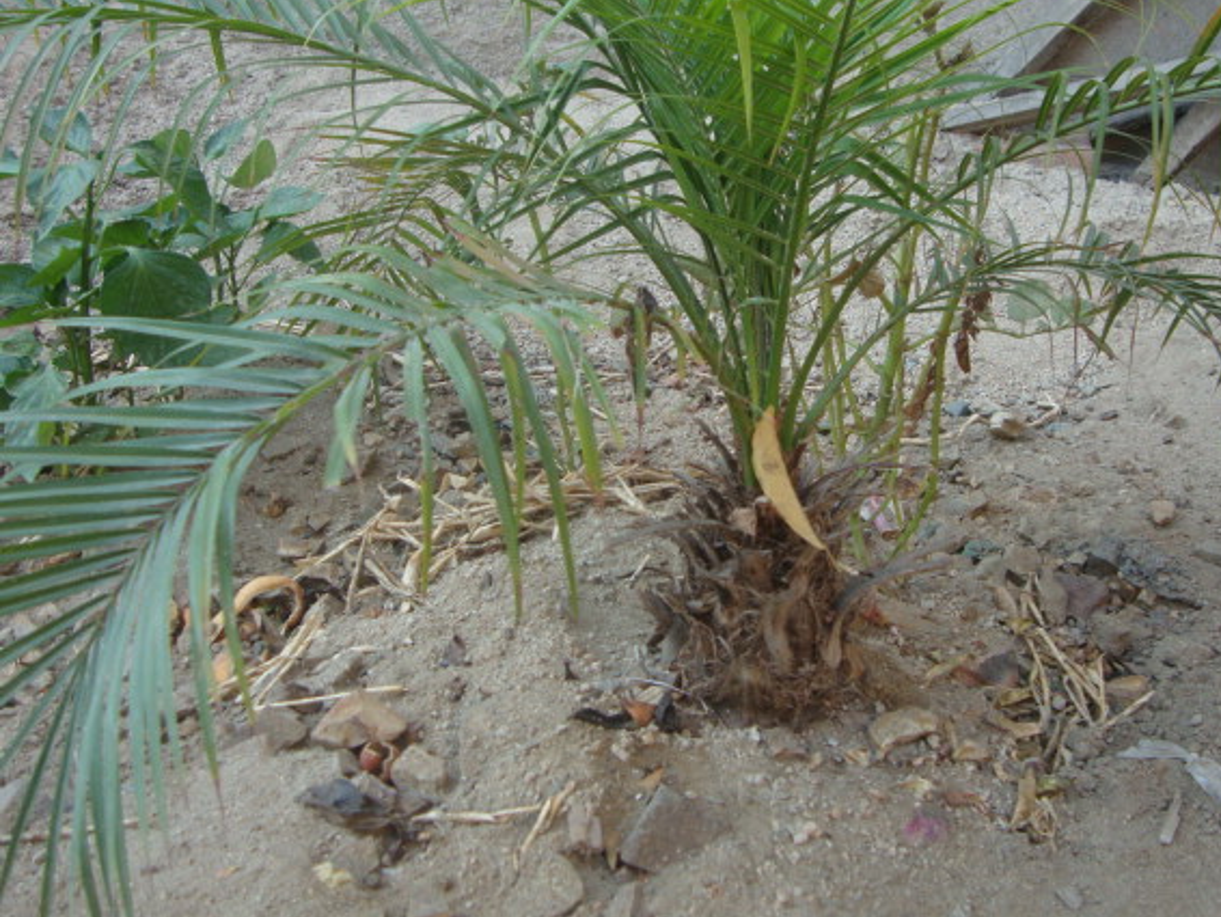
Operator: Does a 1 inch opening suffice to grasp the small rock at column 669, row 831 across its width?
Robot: no
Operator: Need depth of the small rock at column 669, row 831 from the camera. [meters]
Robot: 1.159 meters, roughly.
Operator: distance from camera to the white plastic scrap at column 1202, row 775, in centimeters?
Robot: 124.8 centimeters from the camera.
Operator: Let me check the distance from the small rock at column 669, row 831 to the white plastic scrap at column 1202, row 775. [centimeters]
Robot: It's about 36.6 centimeters.
